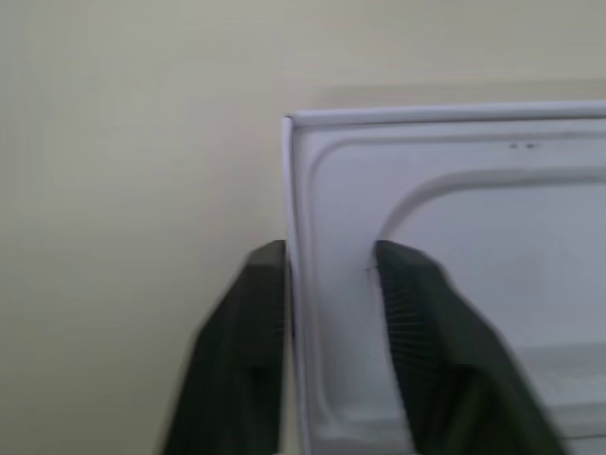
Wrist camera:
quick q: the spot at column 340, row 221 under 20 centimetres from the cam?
Yes
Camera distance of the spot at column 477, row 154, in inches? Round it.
4 inches
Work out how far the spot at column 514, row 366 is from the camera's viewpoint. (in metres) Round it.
0.06 metres
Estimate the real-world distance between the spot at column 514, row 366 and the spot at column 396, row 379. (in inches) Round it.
1 inch
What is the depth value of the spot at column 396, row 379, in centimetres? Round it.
8 centimetres
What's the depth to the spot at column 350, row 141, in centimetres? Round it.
10 centimetres
